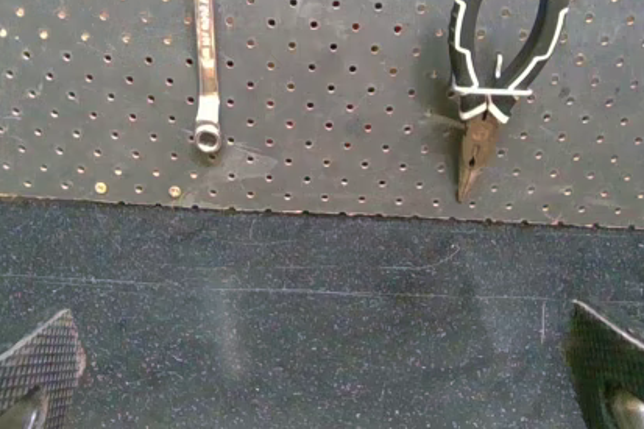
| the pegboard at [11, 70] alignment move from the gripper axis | 209 mm to the left, then 26 mm down. |
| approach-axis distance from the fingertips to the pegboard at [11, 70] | 231 mm. |
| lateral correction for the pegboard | Left. |
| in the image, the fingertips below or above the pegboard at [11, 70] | Below. |
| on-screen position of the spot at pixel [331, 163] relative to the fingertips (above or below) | Above. |
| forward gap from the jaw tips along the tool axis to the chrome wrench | 222 mm. |
